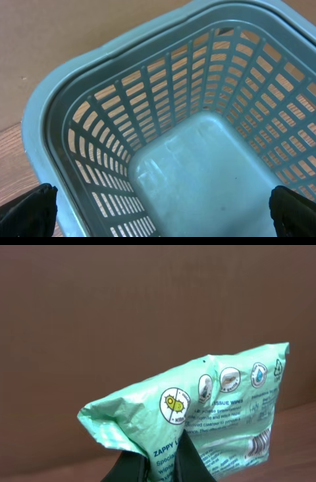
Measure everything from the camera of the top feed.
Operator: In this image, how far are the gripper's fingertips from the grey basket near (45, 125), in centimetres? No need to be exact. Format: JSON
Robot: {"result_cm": 15}
